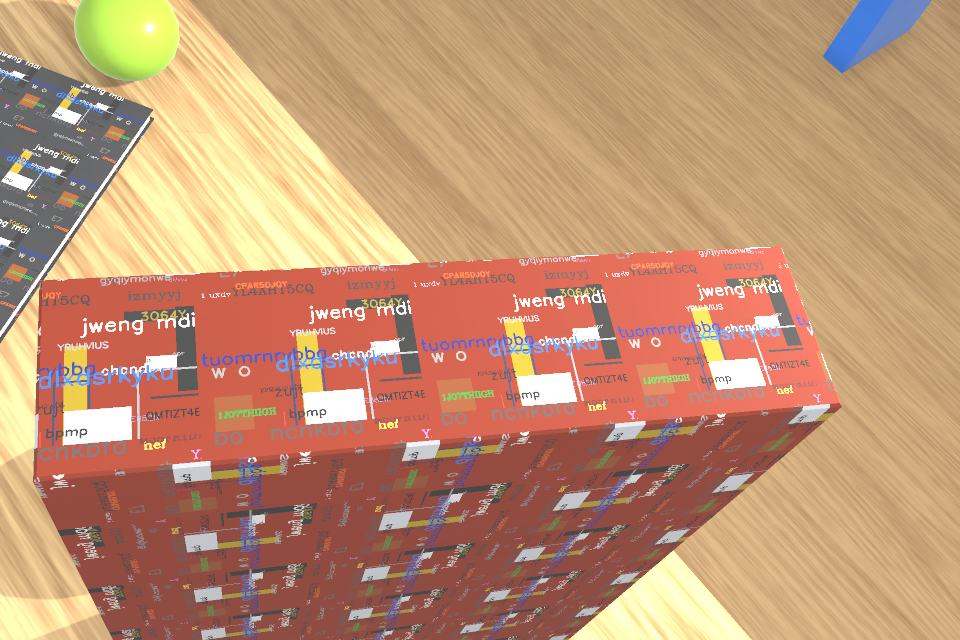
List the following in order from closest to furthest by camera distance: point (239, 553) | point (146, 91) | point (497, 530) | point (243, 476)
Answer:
1. point (243, 476)
2. point (239, 553)
3. point (497, 530)
4. point (146, 91)

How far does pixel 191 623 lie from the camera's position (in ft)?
1.11

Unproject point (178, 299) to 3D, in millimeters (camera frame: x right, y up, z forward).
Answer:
(-72, 5, 243)

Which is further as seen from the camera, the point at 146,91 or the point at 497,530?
the point at 146,91

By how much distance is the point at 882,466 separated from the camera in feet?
5.60

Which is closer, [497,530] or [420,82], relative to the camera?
[497,530]

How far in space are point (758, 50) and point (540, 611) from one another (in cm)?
197.2

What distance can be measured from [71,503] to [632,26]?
2.06m

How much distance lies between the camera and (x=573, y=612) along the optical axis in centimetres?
43.8

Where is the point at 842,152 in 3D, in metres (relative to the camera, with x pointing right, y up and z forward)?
(0.743, 0.343, 2.067)

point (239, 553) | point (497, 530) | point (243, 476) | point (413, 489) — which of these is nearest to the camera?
point (243, 476)

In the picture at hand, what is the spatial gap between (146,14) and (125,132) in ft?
0.23

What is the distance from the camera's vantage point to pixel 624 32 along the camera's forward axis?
2.12 meters

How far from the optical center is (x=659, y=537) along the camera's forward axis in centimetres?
35.1

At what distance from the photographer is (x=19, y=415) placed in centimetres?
51.0

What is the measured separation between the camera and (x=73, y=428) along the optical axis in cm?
22.2

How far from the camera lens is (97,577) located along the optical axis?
0.28 metres

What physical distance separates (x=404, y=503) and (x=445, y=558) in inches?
2.45

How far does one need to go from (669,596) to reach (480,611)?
0.16 m

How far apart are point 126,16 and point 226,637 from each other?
1.251 ft

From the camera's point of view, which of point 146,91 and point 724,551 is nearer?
point 146,91

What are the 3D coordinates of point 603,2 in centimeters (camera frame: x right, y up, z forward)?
(26.4, 67.8, 215.4)

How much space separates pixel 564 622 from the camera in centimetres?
45.4
